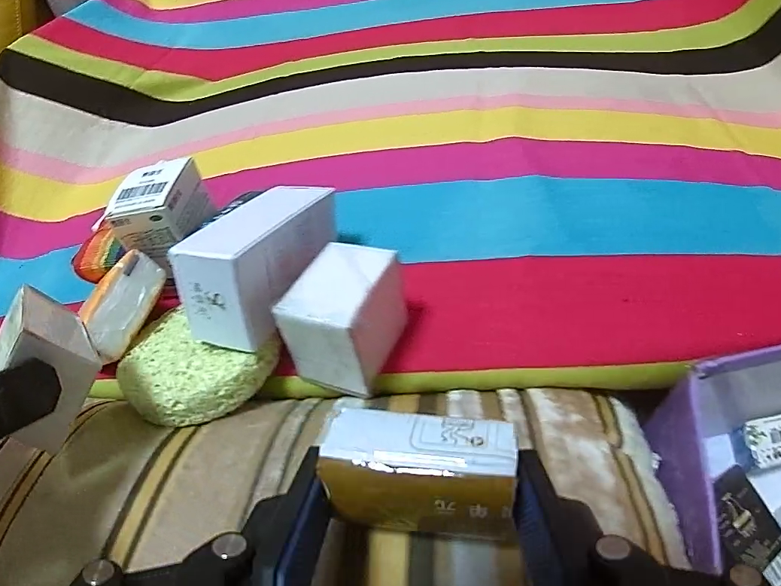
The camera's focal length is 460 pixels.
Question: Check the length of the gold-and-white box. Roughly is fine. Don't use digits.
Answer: Four centimetres

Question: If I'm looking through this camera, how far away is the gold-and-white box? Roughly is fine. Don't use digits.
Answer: Ten centimetres

